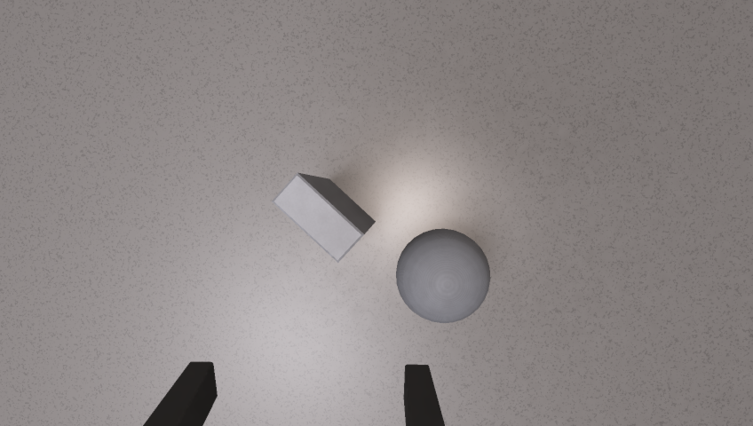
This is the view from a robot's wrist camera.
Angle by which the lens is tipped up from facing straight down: 4°
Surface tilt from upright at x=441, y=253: 53°
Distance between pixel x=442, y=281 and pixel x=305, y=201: 3 inches
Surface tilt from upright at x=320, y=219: 90°
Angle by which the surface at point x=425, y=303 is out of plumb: 53°
